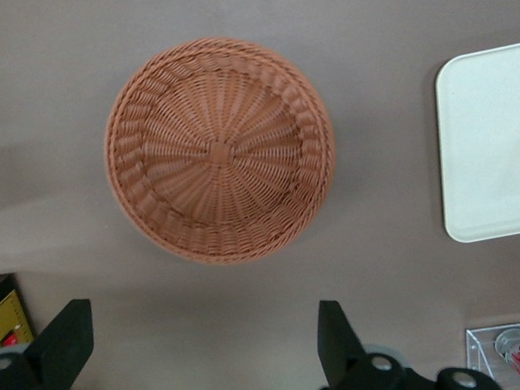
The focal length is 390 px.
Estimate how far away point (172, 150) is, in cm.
53.4
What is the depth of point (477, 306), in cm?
59.8
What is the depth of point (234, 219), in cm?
55.6
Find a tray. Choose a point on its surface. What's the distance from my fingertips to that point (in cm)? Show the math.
Where the fingertips would meet: pixel (208, 306), depth: about 16.3 cm
Tray: pixel (492, 142), depth: about 52.6 cm
Forward = object depth - fingertip depth = 52.6 - 16.3 = 36.3 cm
Right of the fingertips: about 36.4 cm
Down from the fingertips: about -10.8 cm
Straight-line distance = sqrt(forward^2 + right^2 + down^2) = sqrt(36.3^2 + 36.4^2 + (-10.8)^2) = 52.5 cm
